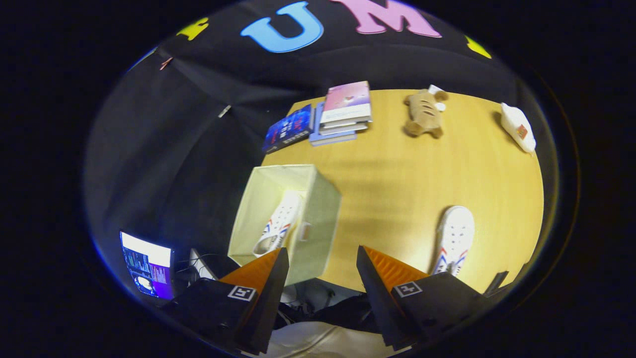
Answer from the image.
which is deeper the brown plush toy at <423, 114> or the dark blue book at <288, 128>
the dark blue book
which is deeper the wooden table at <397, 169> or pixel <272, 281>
the wooden table at <397, 169>
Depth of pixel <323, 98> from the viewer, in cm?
71.8 cm
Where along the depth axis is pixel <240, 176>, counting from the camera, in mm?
1018 mm
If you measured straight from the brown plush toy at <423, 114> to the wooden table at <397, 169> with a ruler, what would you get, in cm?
20.7 cm
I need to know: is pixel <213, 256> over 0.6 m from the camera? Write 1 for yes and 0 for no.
1
